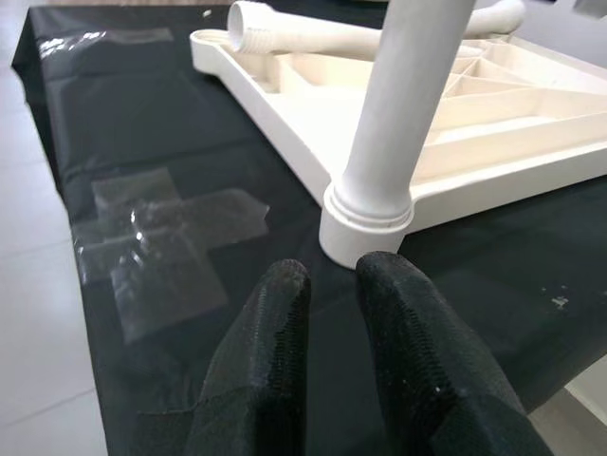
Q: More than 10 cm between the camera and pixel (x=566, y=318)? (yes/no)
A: Yes.
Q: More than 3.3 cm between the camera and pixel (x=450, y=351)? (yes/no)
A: Yes.
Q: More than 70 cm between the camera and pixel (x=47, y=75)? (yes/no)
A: No.
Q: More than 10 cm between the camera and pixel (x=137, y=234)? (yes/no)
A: Yes.
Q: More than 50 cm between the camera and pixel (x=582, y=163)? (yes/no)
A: No.
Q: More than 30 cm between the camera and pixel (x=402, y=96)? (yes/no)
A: No.
